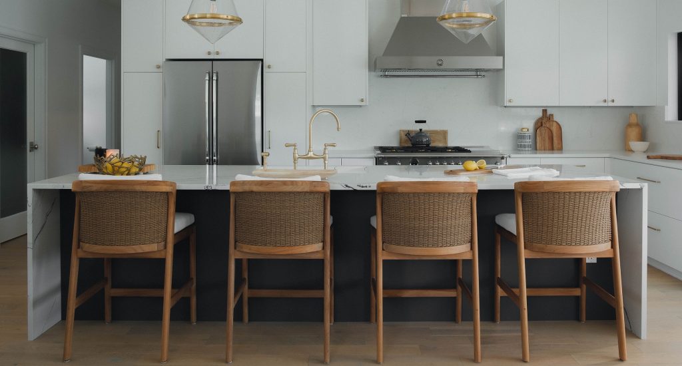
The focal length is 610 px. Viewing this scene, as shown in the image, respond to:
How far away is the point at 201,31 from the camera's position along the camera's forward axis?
3.26 metres

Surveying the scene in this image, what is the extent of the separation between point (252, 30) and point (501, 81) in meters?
2.32

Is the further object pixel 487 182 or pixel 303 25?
pixel 303 25

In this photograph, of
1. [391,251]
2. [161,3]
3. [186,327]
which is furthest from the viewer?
[161,3]

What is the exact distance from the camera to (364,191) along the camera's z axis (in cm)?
333

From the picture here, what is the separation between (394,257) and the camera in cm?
280

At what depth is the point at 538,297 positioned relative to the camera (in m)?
3.42

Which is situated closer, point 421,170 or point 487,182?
point 487,182

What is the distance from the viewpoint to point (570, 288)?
3.38 metres

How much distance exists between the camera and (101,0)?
7.31 metres

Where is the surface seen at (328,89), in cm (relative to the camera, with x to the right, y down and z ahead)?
(-11, -84, 547)

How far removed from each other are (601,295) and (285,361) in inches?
63.8

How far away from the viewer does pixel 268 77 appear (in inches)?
211

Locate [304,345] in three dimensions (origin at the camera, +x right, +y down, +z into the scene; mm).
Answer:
(-186, 816, 3070)

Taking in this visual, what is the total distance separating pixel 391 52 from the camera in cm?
540

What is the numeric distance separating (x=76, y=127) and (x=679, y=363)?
20.2ft

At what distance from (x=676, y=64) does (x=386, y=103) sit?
258 centimetres

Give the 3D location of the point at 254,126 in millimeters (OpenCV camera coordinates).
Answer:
(-742, -486, 5215)

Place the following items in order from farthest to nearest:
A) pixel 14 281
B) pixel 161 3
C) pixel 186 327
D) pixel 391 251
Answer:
pixel 161 3 → pixel 14 281 → pixel 186 327 → pixel 391 251

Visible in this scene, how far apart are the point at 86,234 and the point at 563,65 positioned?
14.3 ft

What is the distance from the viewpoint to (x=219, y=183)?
3.01 m

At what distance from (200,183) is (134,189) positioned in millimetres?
350

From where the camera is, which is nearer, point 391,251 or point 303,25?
point 391,251
